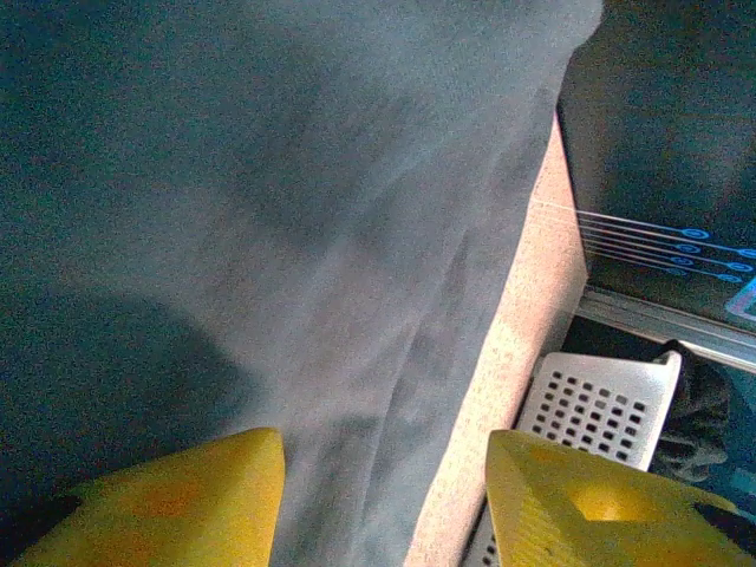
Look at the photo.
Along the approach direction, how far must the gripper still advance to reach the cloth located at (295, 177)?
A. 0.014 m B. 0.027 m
B. 0.027 m
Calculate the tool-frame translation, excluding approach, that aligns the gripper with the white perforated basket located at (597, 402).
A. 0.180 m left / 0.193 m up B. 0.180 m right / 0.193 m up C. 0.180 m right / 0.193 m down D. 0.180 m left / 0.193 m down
C. 0.180 m right / 0.193 m down
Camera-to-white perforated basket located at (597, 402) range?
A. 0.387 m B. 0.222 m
A. 0.387 m
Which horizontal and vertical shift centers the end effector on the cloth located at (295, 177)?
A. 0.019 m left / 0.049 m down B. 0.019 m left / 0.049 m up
B. 0.019 m left / 0.049 m up
